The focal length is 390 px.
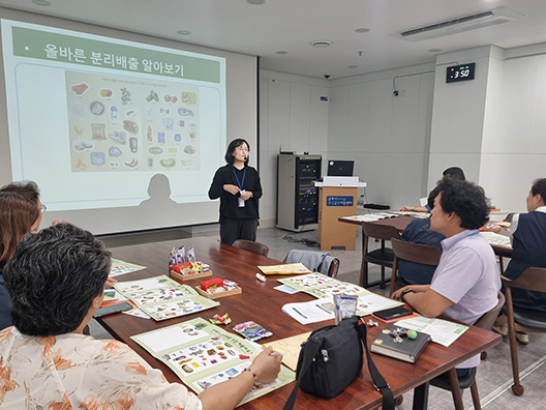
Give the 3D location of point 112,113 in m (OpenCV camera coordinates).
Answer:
(-1.99, -1.13, 4.86)

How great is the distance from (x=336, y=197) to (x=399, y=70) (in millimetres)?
2983

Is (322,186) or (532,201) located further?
(322,186)

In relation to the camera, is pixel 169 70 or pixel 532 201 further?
pixel 169 70

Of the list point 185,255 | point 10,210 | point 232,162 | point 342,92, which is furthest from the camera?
point 342,92

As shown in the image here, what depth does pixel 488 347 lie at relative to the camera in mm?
1458

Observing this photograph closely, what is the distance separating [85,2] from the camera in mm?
4026

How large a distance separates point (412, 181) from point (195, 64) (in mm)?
4271

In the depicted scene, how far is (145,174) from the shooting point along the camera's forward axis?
5.26 m

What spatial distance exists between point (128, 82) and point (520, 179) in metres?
5.74

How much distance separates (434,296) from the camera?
165 centimetres

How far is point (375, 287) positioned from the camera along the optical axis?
4.34m

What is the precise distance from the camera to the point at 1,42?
415 centimetres

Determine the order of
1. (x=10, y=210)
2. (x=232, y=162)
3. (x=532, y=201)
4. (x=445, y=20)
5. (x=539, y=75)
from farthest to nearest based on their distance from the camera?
(x=539, y=75) > (x=445, y=20) > (x=232, y=162) > (x=532, y=201) > (x=10, y=210)

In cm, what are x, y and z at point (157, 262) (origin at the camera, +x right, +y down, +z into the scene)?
(-75, 37, 255)

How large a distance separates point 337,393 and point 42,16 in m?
5.02

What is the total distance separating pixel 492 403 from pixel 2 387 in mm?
2502

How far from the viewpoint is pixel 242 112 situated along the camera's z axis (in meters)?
6.12

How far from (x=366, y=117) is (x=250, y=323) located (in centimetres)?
688

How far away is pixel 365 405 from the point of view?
3.53 ft

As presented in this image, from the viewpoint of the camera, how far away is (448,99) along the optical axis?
6.10 meters

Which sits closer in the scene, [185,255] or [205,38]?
[185,255]

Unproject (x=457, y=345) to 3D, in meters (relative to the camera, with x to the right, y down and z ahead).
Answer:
(0.67, 0.51, 1.41)
